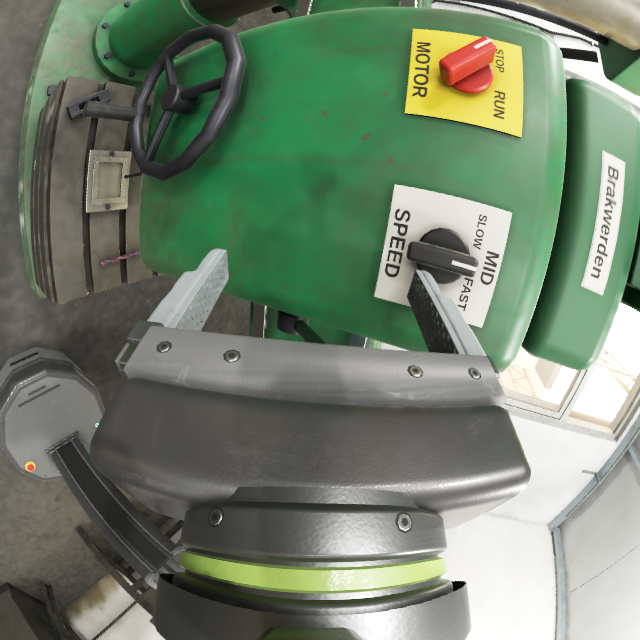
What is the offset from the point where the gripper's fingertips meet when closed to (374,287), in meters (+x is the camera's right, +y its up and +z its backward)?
(0.040, -0.004, -0.045)

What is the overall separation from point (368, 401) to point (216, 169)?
0.859ft

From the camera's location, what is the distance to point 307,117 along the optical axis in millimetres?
183

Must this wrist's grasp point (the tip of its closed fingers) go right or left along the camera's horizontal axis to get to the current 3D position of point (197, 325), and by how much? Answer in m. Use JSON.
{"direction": "left", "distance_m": 0.057}

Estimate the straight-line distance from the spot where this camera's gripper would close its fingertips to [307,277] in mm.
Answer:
67

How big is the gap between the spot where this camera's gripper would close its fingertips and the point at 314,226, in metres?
0.07

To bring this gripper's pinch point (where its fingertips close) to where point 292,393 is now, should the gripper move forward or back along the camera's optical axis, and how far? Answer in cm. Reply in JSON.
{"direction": "back", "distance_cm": 9.7}

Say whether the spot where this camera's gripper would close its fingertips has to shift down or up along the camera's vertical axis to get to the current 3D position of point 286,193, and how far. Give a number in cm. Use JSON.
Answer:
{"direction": "up", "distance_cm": 7.6}

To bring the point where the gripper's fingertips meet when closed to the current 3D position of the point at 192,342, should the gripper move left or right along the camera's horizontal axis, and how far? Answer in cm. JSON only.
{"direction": "left", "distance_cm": 3.7}

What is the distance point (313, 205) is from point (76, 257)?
2.066 ft

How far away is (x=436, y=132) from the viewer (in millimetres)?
151

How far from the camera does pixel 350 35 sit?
5.59 inches

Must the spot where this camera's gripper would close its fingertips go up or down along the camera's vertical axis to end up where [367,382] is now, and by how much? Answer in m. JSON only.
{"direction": "down", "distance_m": 0.044}

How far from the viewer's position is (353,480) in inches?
1.88

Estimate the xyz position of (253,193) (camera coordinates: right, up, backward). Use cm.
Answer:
(-5.9, 11.2, -22.4)

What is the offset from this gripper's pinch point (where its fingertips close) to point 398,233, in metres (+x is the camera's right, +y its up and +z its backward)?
(0.055, 0.033, -0.022)

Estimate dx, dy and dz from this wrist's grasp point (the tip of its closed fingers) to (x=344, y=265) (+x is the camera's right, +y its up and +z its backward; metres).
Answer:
(0.018, 0.014, -0.049)

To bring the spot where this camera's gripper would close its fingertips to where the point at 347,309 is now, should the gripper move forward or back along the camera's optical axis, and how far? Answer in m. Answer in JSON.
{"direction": "forward", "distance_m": 0.059}

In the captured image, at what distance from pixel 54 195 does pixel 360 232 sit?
26.03 inches

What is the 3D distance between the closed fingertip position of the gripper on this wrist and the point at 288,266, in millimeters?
77
